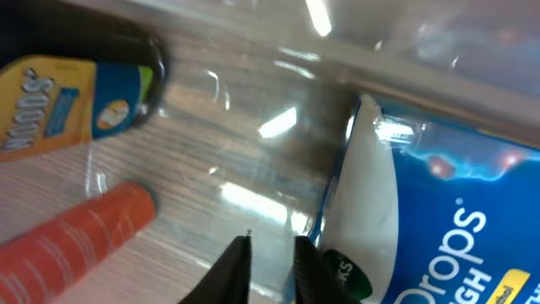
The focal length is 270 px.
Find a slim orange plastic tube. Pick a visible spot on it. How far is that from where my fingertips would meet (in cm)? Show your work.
Where the fingertips would meet: pixel (267, 251), depth ≈ 9.5 cm
Slim orange plastic tube: pixel (49, 257), depth ≈ 9.3 cm
Ahead = object depth − fingertip depth = 9.3 − 9.5 = -0.2 cm
Right of the fingertips ≈ -7.4 cm
Down from the fingertips ≈ 0.1 cm
Distance = √(ahead² + right² + down²) = √((-0.2)² + (-7.4)² + 0.1²) = 7.4 cm
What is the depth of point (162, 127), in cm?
13.5
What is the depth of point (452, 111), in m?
0.10
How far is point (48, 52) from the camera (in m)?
0.07
